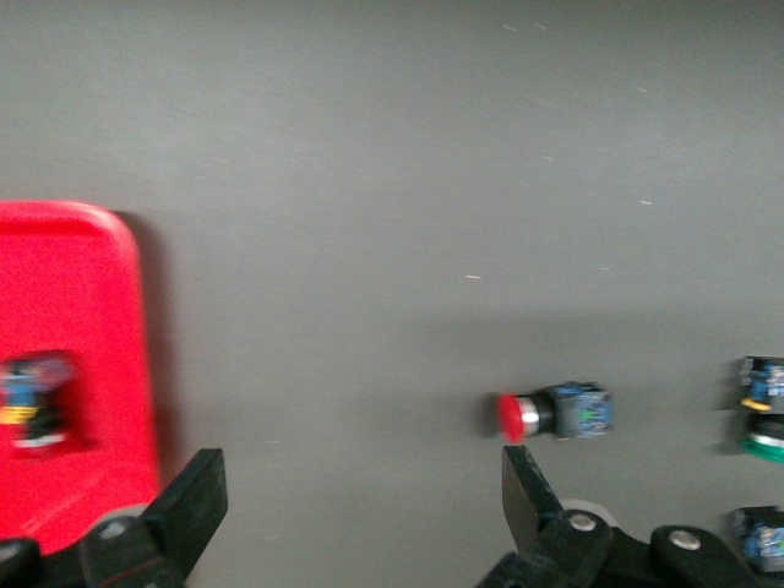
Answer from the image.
Pointing the TCP at the red tray located at (69, 257) means moving it in the image up.
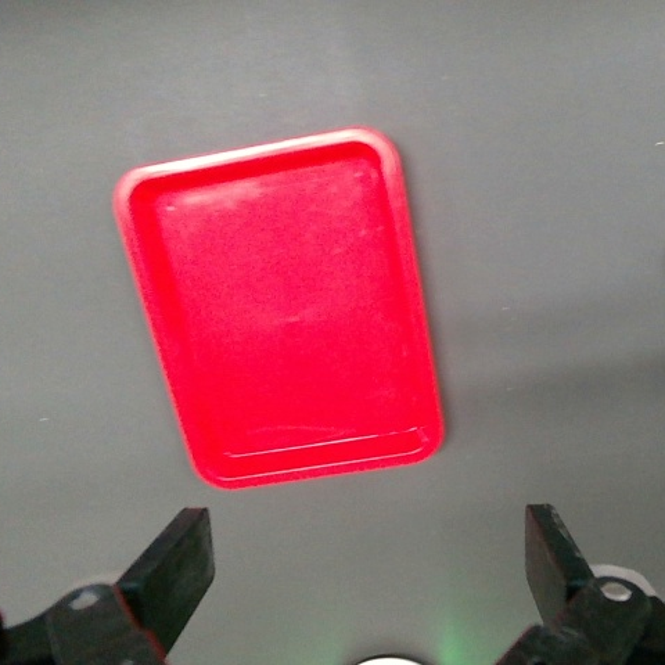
Pointing the TCP at the red tray located at (272, 256) means moving it in the image up.
